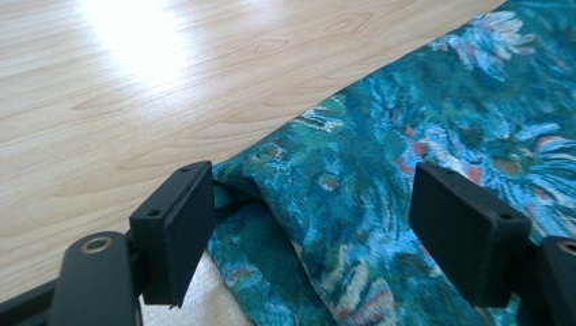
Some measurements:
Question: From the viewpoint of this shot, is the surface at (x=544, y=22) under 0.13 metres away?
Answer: No.

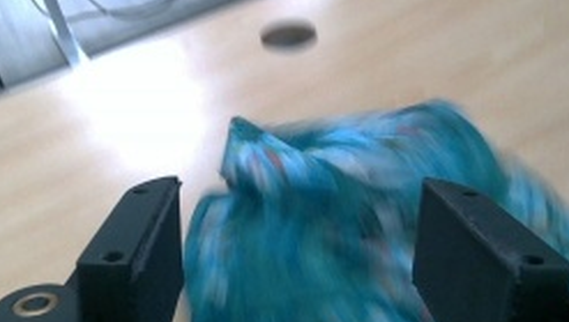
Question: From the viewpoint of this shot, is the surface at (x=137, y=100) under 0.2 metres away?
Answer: No.

